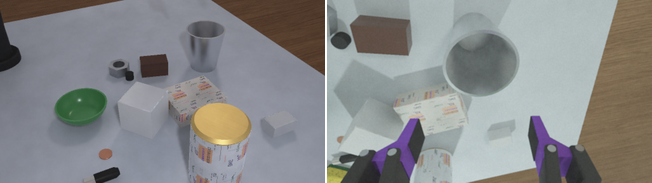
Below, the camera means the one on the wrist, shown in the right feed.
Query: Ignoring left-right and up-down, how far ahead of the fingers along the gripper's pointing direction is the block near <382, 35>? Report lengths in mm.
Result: roughly 116 mm
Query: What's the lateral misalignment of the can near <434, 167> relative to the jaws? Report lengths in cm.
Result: left: 9.2 cm
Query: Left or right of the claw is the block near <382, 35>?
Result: left
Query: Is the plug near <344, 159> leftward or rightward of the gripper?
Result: left
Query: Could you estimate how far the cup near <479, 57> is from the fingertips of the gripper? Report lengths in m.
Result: roughly 0.148 m
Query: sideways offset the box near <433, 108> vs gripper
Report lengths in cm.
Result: left: 7.3 cm
